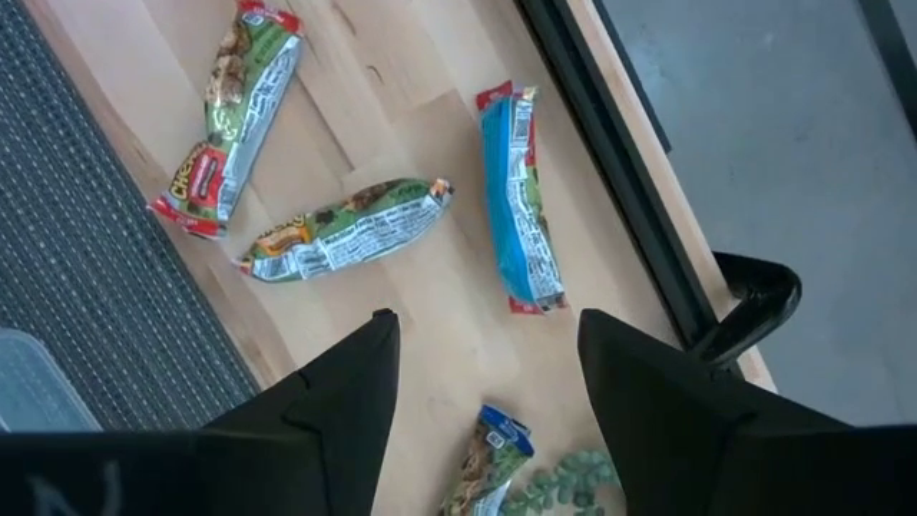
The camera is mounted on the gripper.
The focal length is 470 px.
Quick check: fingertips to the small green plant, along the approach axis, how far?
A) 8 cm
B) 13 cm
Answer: B
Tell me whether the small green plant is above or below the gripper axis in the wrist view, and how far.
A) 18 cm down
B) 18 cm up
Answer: A
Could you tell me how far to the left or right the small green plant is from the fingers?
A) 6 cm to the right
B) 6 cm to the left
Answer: A
